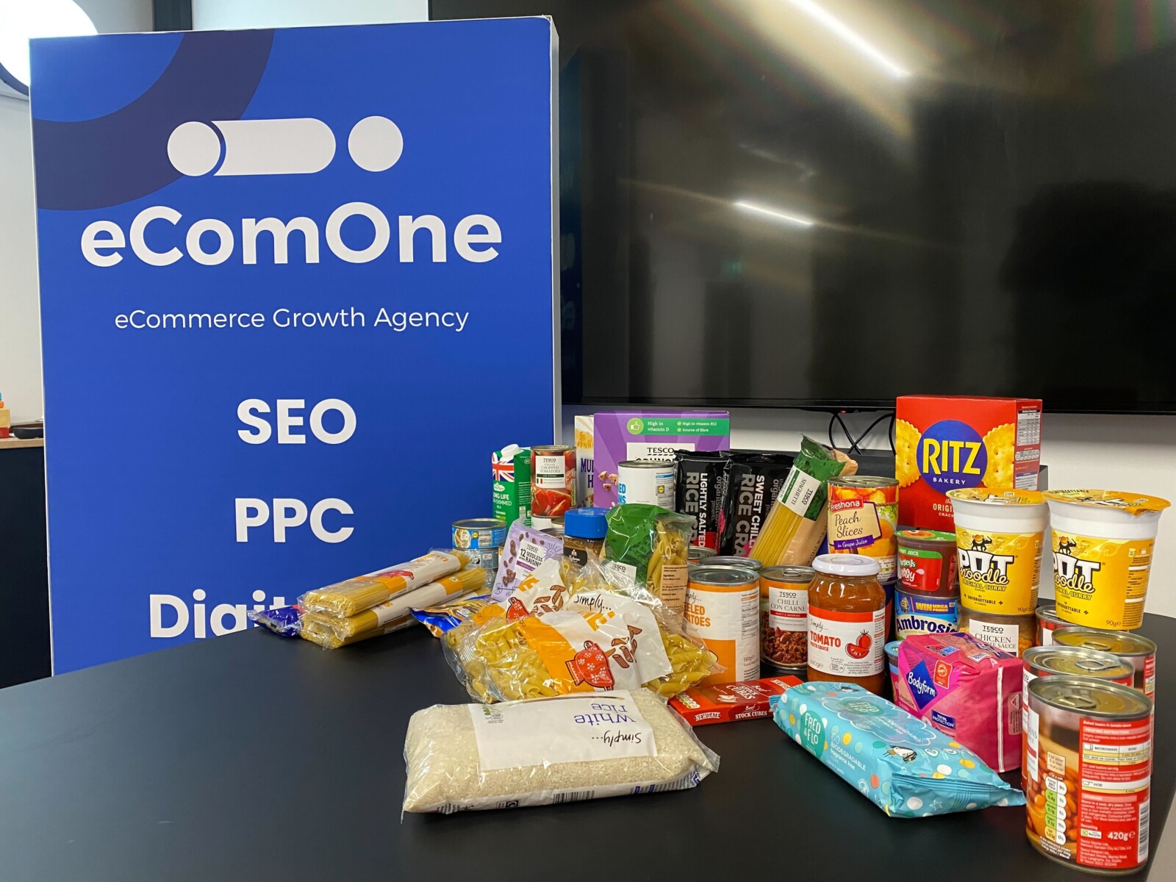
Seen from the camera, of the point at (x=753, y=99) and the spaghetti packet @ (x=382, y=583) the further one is the point at (x=753, y=99).
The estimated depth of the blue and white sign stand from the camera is 1.70 m.
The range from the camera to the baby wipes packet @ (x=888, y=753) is 0.75 m.
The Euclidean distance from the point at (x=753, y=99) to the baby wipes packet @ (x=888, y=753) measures 1.33 m.
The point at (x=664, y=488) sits 1.09 m from the camera.
